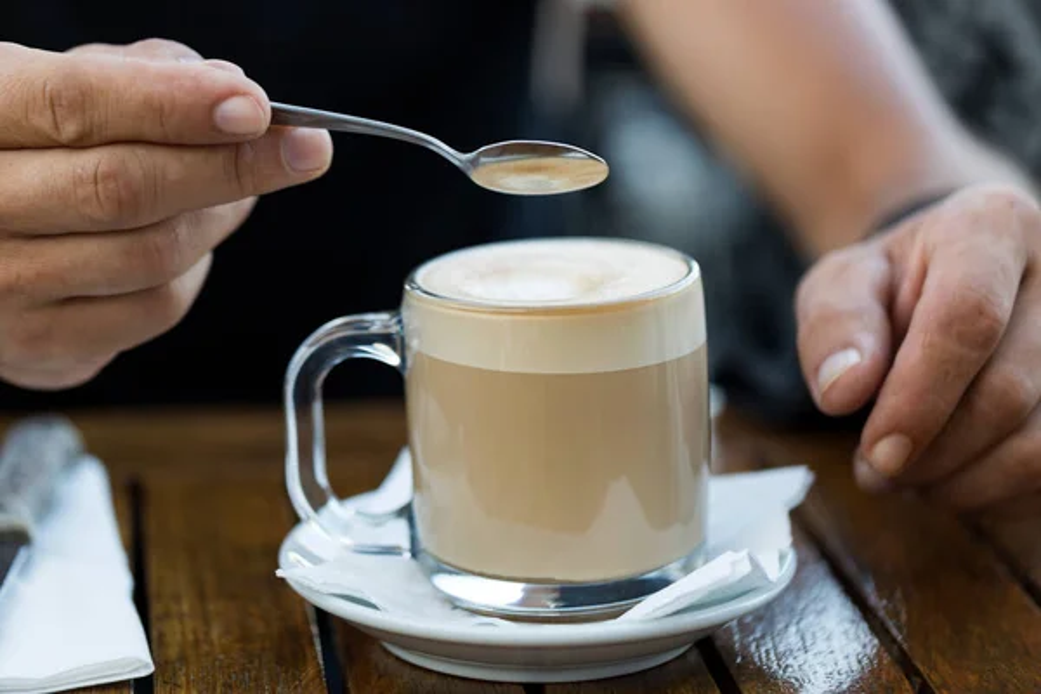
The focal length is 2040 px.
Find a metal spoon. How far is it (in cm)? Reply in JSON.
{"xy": [479, 162], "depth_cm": 56.3}
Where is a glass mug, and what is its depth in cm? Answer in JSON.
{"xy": [531, 422], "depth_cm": 53.4}
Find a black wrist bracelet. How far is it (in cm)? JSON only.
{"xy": [908, 212], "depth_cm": 67.9}
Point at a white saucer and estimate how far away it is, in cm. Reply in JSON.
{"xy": [535, 639], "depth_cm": 51.6}
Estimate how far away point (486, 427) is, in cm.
54.1
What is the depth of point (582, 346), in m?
0.529
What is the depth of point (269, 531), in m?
0.646
